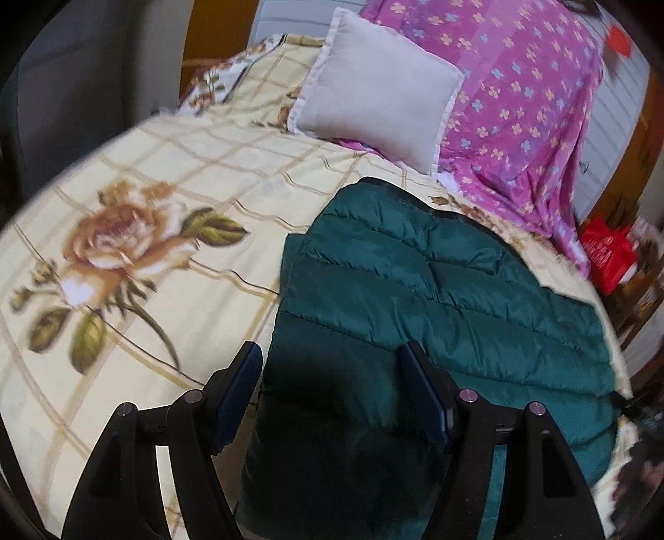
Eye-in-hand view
Input: Which is at less depth: the spot at pixel (381, 155) or the spot at pixel (546, 211)?
A) the spot at pixel (546, 211)
B) the spot at pixel (381, 155)
Output: B
Input: For the spot at pixel (312, 289) and the spot at pixel (289, 93), which is farther from the camera?
A) the spot at pixel (289, 93)
B) the spot at pixel (312, 289)
Output: A
Input: From the camera's point of view, is the spot at pixel (308, 112) or the spot at pixel (352, 406) farther away?
A) the spot at pixel (352, 406)
B) the spot at pixel (308, 112)
Output: B
